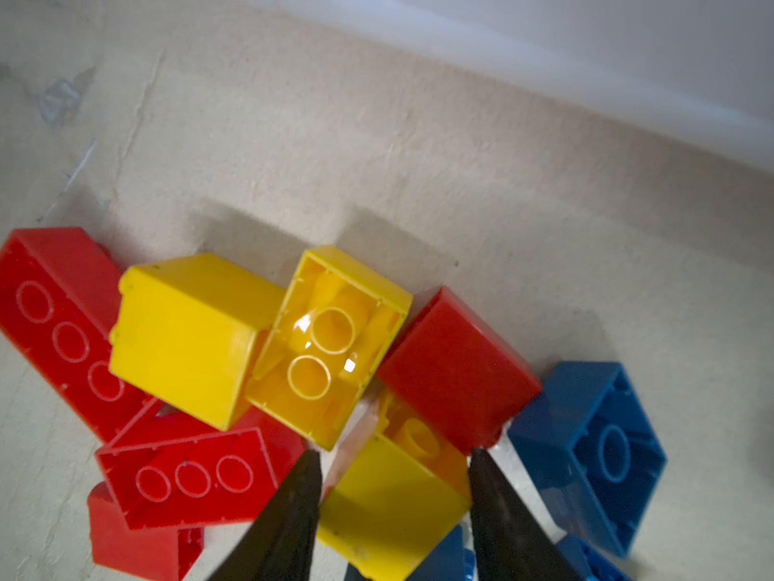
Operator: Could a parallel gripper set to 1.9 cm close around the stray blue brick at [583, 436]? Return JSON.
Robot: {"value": false}
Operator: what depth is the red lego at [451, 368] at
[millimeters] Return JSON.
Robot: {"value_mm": 98}
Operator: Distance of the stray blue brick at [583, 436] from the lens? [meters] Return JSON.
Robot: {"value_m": 0.087}
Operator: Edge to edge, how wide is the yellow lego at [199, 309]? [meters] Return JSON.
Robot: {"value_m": 0.041}
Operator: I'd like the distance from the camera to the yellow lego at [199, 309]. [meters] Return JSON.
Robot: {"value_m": 0.088}
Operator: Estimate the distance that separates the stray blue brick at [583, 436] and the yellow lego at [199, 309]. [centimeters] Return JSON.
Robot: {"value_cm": 10.7}
